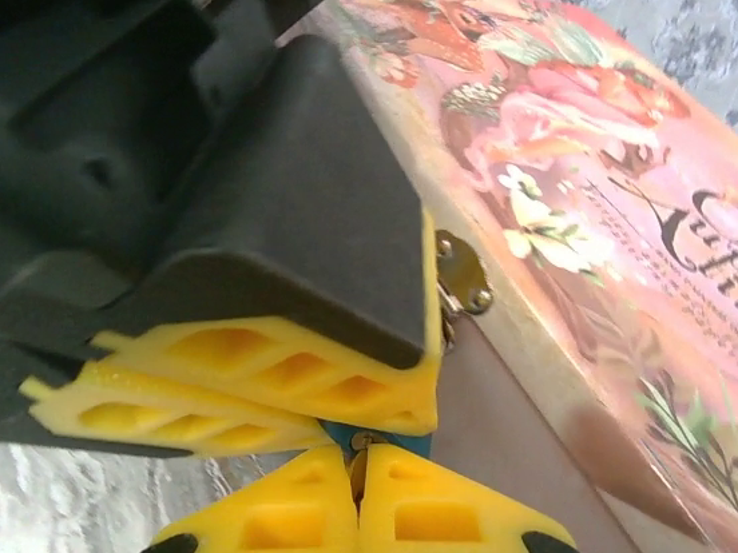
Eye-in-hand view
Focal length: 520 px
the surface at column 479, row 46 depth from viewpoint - 191 mm
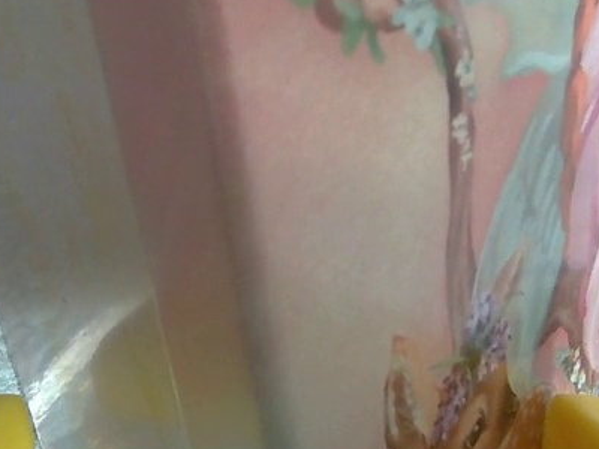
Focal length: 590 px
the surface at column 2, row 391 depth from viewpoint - 115 mm
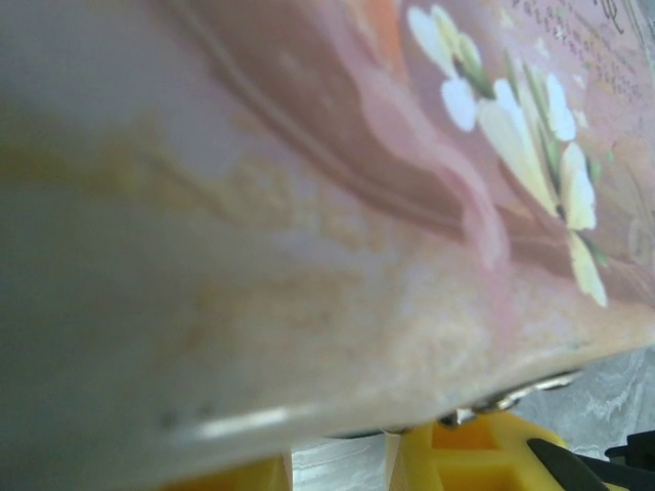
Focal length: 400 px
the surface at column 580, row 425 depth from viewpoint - 322 mm
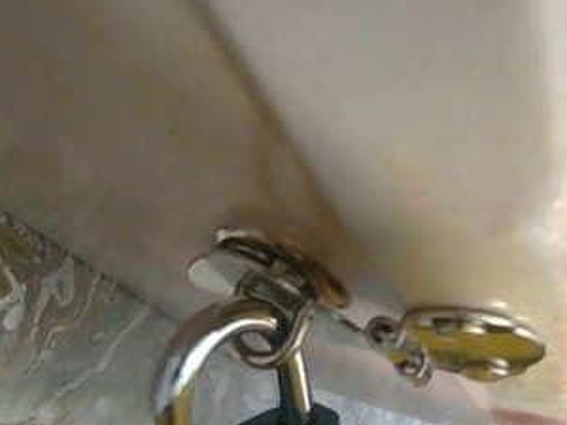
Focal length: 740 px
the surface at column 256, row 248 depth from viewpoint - 89 mm
